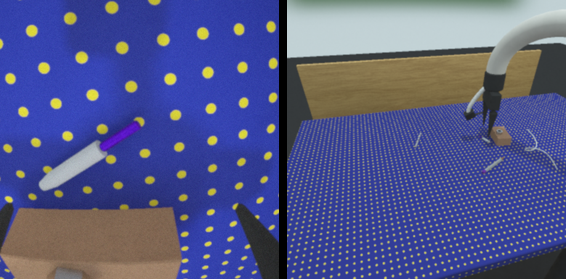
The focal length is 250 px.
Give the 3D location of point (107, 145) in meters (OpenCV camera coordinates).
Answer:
(-0.012, 0.002, 0.093)

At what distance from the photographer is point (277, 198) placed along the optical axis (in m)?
0.123

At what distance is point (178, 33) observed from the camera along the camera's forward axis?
79 millimetres

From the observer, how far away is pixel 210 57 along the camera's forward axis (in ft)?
0.276

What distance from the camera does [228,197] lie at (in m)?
0.119

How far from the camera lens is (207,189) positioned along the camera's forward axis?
11.4 cm

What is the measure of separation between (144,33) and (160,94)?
0.075 feet

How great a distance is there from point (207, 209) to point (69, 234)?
0.070 metres

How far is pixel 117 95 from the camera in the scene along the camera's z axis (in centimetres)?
8.9

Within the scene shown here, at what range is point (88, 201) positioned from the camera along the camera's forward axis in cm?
11.4

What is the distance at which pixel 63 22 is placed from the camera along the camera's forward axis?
7.4 centimetres

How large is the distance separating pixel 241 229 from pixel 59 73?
5.08 inches

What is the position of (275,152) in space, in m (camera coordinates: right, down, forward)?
(0.066, 0.006, 0.107)

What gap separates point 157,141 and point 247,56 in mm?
50

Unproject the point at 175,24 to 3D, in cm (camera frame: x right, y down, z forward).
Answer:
(1.3, -3.9, 7.8)

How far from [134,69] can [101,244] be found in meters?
0.072

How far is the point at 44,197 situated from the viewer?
0.112 m
